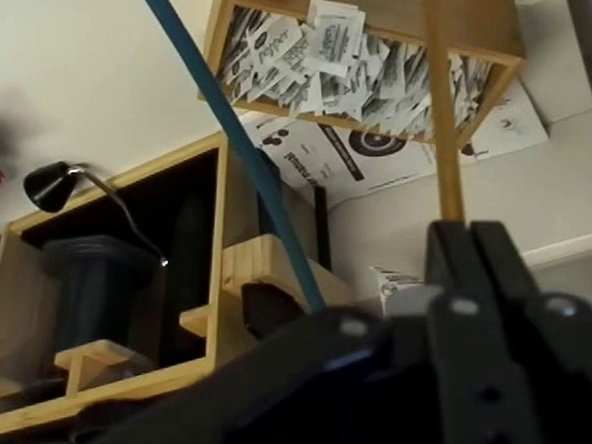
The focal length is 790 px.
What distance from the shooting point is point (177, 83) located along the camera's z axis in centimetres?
55.7

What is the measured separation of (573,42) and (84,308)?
1.409 feet

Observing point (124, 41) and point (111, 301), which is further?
point (111, 301)

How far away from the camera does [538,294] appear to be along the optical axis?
5.21 inches

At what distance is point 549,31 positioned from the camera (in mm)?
503

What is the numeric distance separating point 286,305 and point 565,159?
23.5 cm

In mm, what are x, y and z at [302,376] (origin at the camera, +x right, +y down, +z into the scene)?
(1, 21, 108)

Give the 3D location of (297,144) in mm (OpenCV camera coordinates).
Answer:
(1, -60, 607)

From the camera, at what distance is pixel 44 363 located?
700mm

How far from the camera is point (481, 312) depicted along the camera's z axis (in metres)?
0.125

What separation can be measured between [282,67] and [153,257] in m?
0.293

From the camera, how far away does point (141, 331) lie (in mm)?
680

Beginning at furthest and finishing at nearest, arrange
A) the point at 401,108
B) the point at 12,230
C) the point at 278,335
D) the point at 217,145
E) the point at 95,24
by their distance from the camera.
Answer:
the point at 12,230
the point at 217,145
the point at 95,24
the point at 401,108
the point at 278,335

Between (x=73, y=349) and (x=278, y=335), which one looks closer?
(x=278, y=335)

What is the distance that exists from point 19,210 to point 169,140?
0.173m

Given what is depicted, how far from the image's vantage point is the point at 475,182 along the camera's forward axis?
0.618 meters

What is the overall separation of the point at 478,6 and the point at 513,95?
0.111 meters

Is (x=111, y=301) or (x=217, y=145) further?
(x=111, y=301)

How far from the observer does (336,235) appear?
2.201ft

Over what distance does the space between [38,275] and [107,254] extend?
0.296 feet

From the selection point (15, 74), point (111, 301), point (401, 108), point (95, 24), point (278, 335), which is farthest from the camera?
point (111, 301)

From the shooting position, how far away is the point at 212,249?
0.588 meters

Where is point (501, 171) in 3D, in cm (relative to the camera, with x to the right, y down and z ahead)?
(16.1, -4.0, 61.2)
